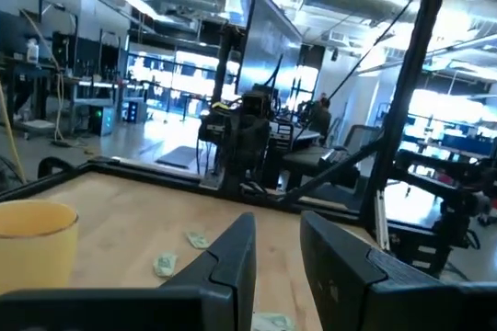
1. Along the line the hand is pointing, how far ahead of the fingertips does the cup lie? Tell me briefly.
Roughly 122 mm.
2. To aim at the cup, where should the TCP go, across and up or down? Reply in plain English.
212 mm to the left and 91 mm down in the gripper frame.
